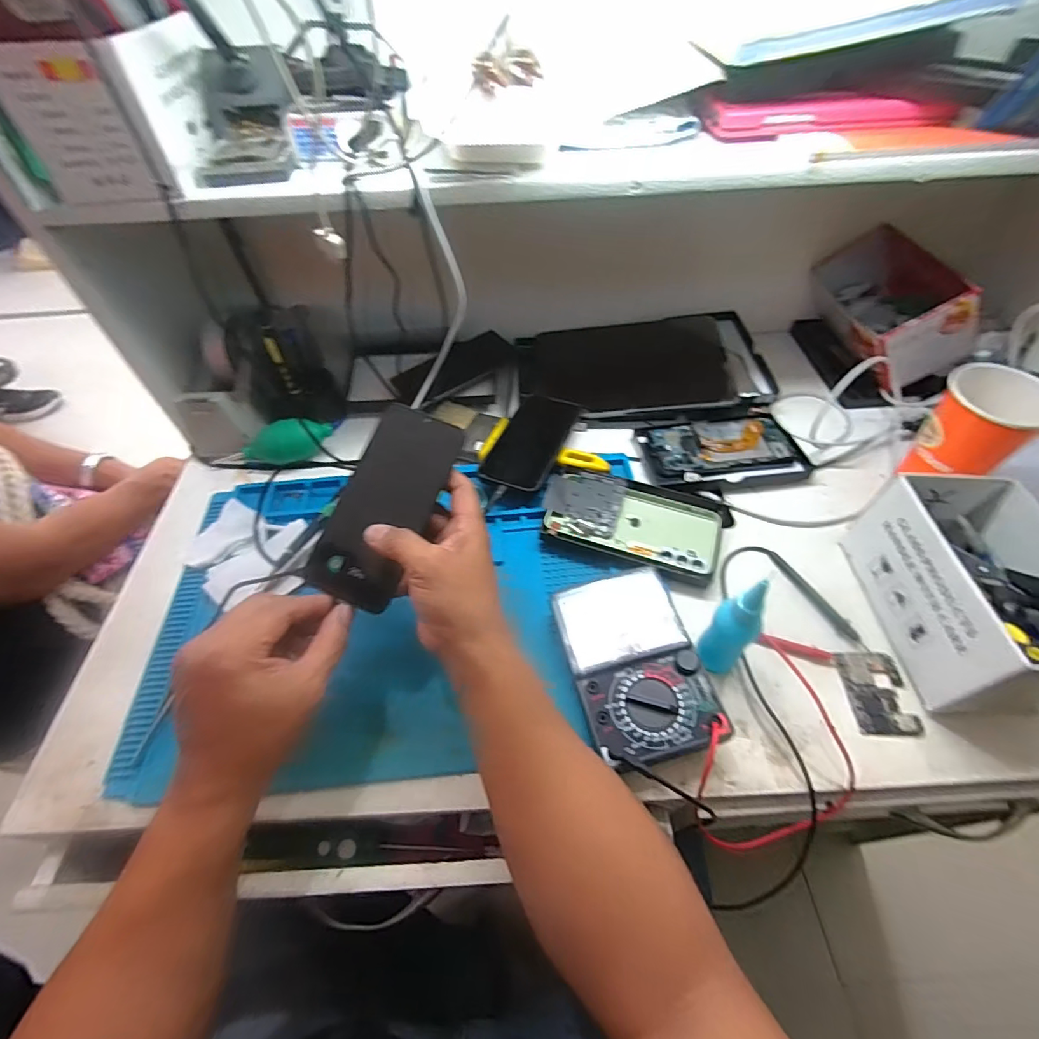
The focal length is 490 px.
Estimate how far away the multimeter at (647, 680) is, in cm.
40.7
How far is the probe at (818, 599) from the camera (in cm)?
45.9
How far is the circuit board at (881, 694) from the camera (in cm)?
40.9
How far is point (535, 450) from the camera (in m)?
0.558
